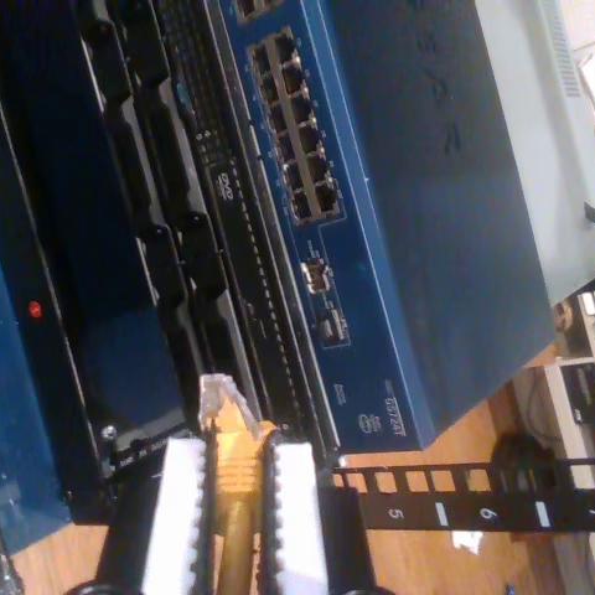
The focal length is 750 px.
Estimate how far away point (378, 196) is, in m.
0.356
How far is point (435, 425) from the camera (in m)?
0.355
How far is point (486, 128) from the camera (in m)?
0.470
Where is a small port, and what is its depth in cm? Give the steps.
Position in the image: (315, 269)
Endpoints: (312, 258), (322, 292)
Span in pixels = sqrt((322 - 312)^2 + (292 - 258)^2) = 35 px
True span ≈ 1.7 cm
Distance = focal length * true span / span in pixels = 750 * 1.7 / 35 = 36.4 cm
